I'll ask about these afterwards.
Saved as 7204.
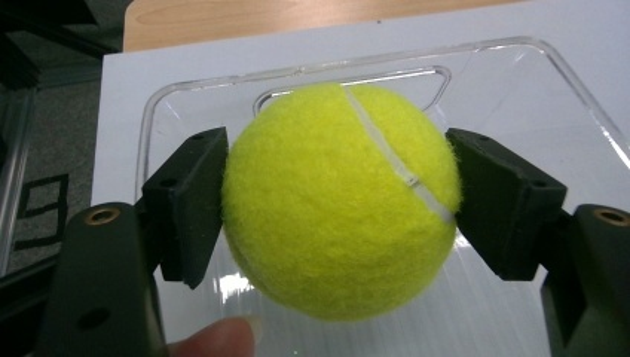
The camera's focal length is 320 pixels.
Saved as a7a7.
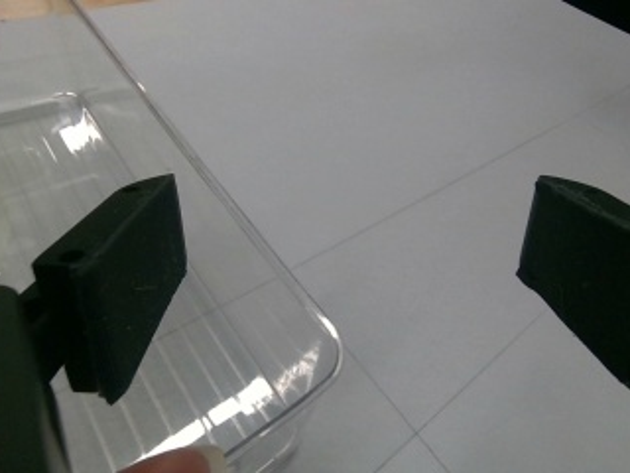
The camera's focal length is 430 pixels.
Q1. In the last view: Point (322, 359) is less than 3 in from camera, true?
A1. no

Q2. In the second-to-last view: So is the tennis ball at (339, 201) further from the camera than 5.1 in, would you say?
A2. no

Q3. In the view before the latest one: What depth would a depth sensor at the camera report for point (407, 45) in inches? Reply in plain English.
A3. Close to 9.1 in.

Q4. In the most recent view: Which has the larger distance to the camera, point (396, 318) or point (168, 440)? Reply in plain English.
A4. That would be point (396, 318).

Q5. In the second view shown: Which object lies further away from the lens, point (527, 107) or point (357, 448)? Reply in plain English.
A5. Point (527, 107), by depth.

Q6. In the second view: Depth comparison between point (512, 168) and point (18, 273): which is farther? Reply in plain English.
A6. My answer is point (512, 168).

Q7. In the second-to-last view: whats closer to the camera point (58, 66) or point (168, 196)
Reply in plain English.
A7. Point (168, 196).

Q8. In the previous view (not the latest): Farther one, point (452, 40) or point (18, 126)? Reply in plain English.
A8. Point (18, 126) is deeper.

